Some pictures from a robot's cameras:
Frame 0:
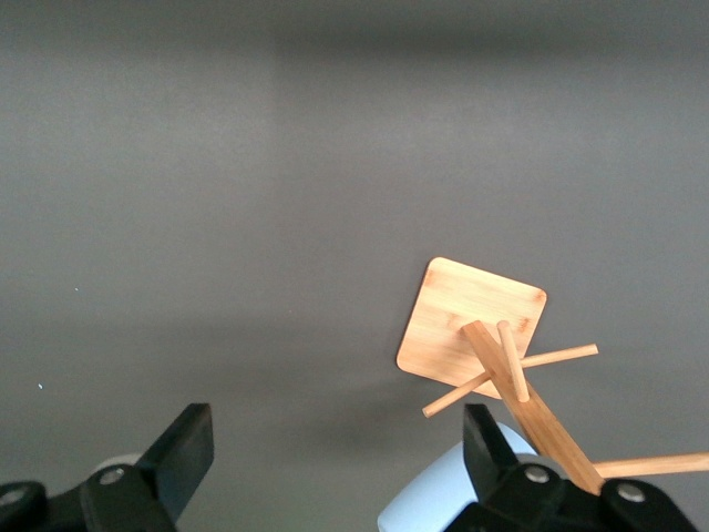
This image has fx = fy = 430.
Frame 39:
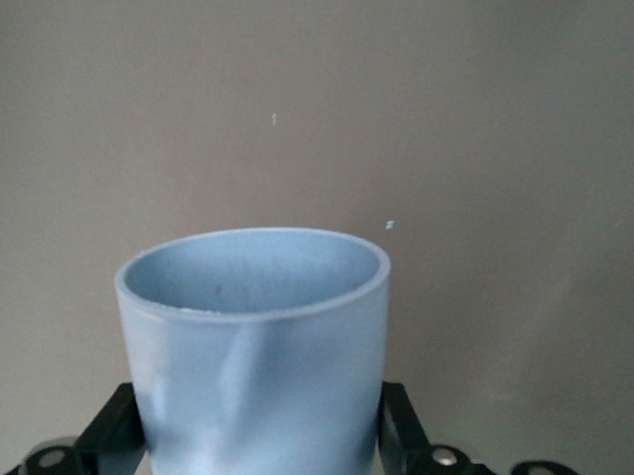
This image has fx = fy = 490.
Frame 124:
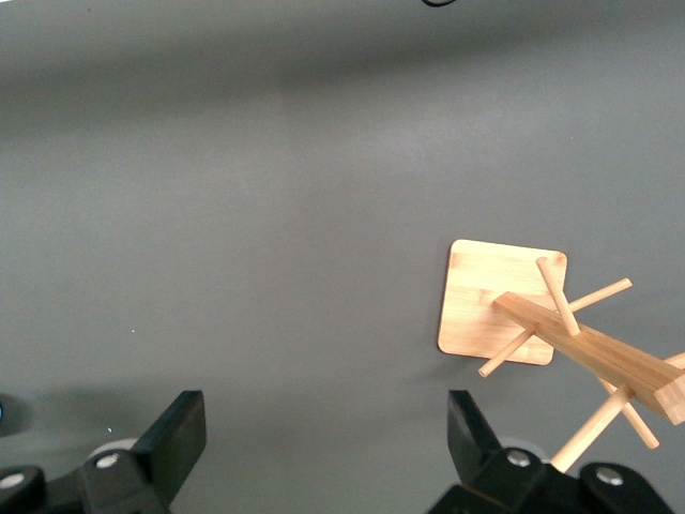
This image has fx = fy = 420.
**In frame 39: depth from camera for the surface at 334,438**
12.4 cm

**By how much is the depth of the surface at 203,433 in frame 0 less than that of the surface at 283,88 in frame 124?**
43.5 cm

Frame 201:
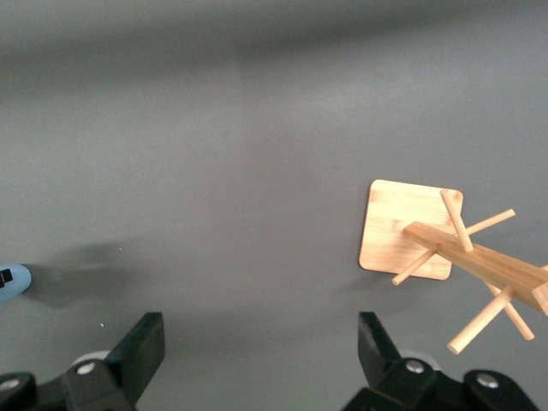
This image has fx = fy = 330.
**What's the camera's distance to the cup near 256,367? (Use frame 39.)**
10.7 cm

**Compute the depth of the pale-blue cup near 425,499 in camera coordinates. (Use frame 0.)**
29.0 cm

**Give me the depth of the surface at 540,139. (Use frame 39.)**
45.6 cm

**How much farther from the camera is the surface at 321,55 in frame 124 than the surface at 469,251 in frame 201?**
21.1 cm

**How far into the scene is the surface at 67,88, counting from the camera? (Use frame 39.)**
43.7 cm

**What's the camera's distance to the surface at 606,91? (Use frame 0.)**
52.1 cm

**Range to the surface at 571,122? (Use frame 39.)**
44.9 cm

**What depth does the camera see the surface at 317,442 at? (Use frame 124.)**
60.5 cm

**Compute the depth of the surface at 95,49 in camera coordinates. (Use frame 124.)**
58.8 cm

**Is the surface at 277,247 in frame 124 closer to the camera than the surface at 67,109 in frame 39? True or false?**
false

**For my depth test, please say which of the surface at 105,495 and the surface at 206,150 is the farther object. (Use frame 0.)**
the surface at 206,150

